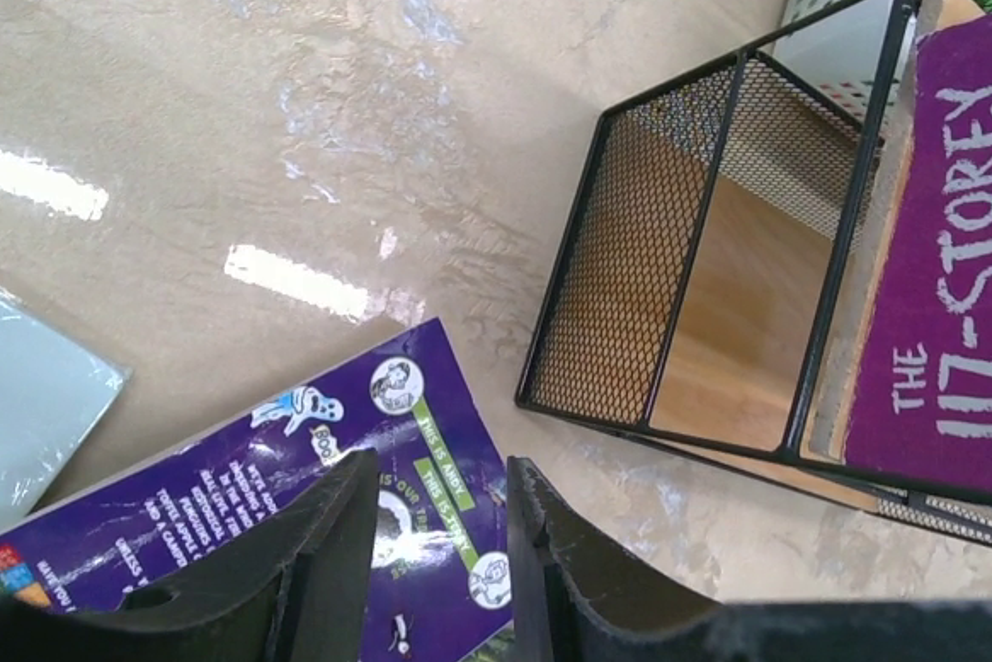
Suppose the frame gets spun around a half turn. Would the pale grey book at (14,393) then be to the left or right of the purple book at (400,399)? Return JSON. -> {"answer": "right"}
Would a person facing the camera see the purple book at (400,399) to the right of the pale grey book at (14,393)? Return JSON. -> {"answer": "no"}
